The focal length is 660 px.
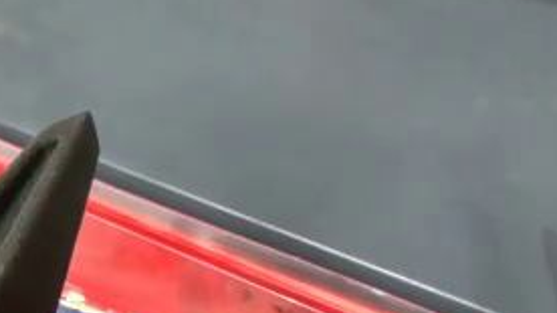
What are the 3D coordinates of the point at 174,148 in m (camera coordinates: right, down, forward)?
(-0.031, -0.002, 0.203)

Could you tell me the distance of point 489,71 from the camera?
21.8 cm

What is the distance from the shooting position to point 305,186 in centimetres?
19.3

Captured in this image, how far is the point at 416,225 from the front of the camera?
0.18 m

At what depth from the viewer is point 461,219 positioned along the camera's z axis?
0.18 meters

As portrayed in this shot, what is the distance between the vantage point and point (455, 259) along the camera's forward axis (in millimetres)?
176

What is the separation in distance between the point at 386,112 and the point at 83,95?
97mm

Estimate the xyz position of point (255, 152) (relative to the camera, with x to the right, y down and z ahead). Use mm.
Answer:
(-7, -1, 201)

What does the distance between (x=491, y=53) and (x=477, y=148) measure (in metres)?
0.04

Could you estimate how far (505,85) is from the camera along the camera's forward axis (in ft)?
0.70

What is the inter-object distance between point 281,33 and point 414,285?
0.341ft

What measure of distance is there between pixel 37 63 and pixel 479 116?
0.15 meters

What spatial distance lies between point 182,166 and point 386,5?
0.10 m

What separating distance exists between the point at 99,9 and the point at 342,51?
9.0 cm

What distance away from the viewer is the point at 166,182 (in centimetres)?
19.6

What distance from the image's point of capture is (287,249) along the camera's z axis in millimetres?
179

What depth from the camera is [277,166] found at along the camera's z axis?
197 millimetres

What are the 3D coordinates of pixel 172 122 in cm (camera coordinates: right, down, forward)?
(-3.3, -1.1, 20.9)
